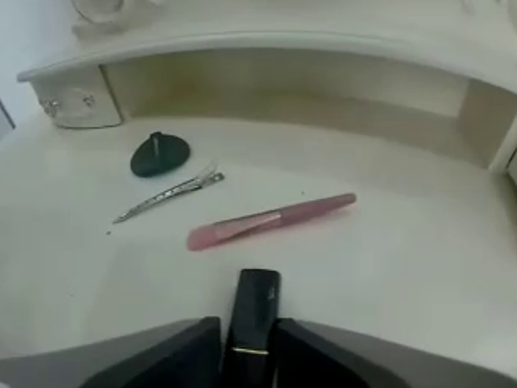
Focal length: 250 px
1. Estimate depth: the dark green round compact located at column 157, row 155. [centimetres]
~20.1cm
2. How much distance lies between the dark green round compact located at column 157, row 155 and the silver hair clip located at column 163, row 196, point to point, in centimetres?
~4.1cm
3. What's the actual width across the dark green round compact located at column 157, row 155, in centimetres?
~5.3cm
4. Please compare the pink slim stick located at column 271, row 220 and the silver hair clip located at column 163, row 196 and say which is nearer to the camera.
The pink slim stick
